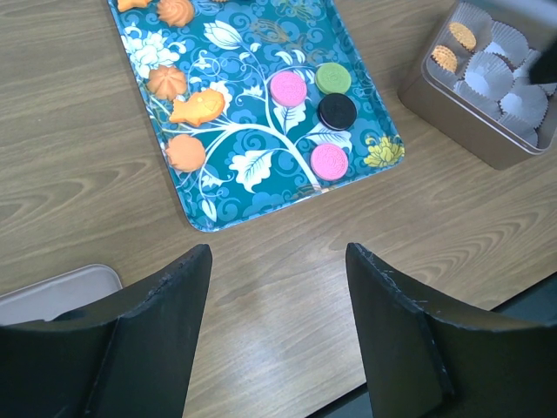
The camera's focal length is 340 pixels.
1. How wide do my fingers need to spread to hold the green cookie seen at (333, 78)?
about 1.8 in
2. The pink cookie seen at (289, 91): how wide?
about 1.7 in
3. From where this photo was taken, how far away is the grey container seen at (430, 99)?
about 16.2 in
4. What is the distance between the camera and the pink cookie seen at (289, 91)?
about 15.7 in
